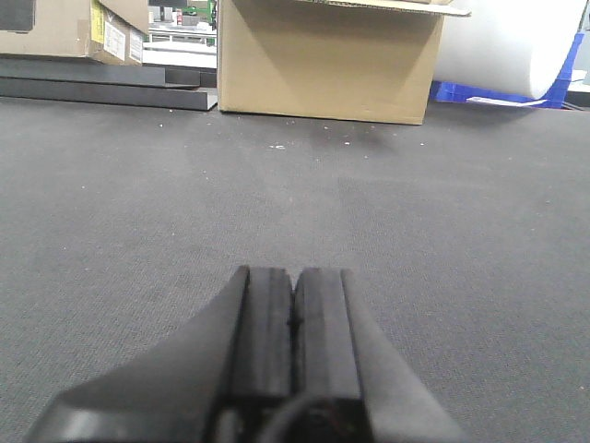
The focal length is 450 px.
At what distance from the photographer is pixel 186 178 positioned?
1.935ft

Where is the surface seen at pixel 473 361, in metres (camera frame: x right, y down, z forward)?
(0.127, 0.108, 0.307)

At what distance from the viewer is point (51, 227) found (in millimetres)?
441

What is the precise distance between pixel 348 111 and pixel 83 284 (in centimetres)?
72.1

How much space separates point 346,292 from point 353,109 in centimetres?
89.7

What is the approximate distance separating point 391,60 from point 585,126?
1.709 feet

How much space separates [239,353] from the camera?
8.3 cm

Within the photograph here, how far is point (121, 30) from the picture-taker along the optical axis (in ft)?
3.308

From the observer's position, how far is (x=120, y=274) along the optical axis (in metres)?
0.373

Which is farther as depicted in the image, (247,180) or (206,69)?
(206,69)

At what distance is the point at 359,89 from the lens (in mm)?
949

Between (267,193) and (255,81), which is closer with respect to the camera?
(267,193)

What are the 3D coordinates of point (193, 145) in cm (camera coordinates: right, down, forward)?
(-14.6, -8.9, 73.1)

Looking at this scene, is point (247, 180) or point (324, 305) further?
point (247, 180)

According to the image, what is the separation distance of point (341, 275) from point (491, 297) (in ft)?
1.058

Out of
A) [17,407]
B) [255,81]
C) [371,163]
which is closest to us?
[17,407]

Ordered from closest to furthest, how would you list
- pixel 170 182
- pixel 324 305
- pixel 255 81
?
pixel 324 305
pixel 170 182
pixel 255 81

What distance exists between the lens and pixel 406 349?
0.309 metres

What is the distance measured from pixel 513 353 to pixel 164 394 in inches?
12.62

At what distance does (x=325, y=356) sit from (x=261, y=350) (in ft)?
0.042

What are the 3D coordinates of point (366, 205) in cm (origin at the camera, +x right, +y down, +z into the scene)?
(9.9, 0.5, 54.9)

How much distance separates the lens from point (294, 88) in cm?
93.6

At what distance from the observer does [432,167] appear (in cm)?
70.9
